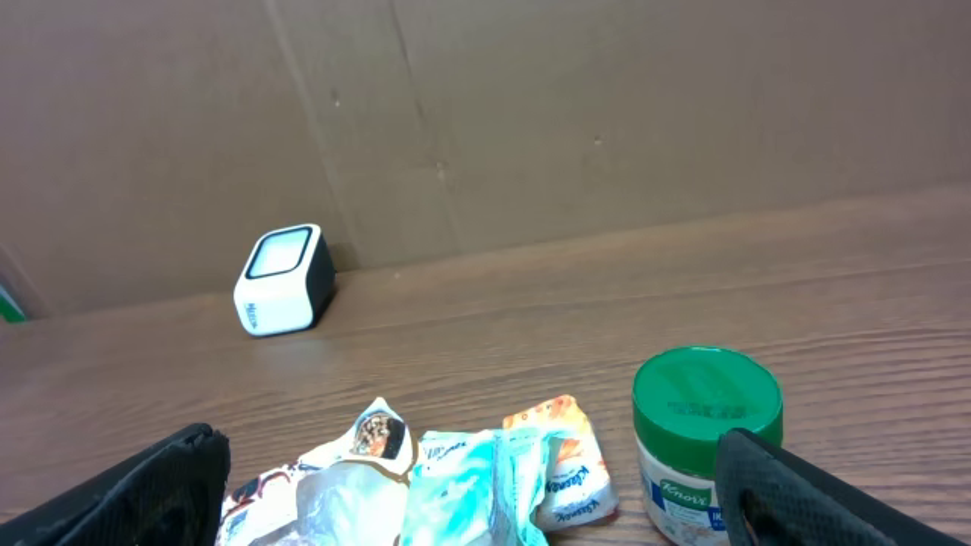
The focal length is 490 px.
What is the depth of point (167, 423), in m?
0.46
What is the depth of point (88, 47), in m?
0.62
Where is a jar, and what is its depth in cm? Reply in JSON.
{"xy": [706, 392], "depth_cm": 22.8}
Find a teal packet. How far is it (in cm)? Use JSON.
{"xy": [477, 490], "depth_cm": 22.4}
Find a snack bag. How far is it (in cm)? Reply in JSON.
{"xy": [581, 501], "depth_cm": 26.4}
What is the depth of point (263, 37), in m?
0.58
